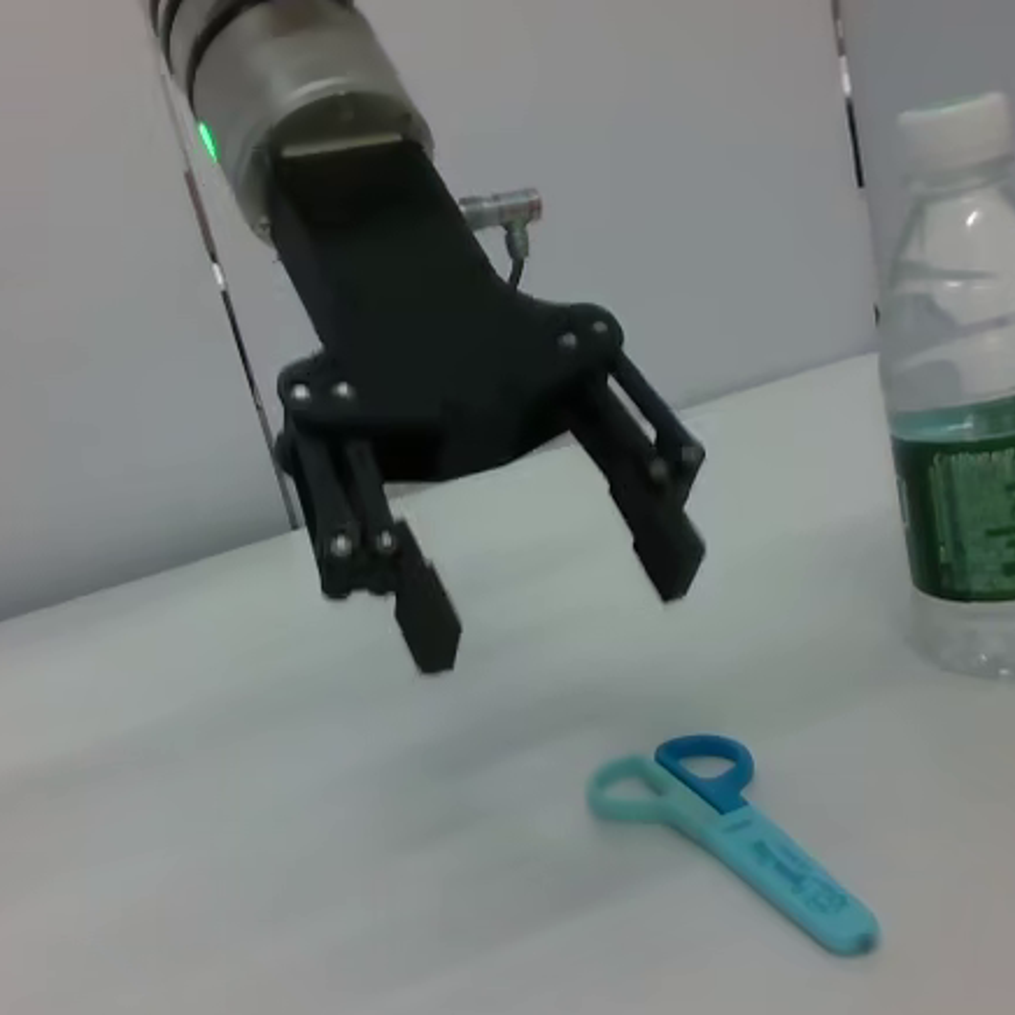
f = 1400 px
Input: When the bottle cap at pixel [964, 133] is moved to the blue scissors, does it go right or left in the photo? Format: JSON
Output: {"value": "left"}
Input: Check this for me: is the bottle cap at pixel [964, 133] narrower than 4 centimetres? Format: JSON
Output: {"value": true}
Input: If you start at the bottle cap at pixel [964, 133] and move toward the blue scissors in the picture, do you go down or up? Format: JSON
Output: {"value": "down"}
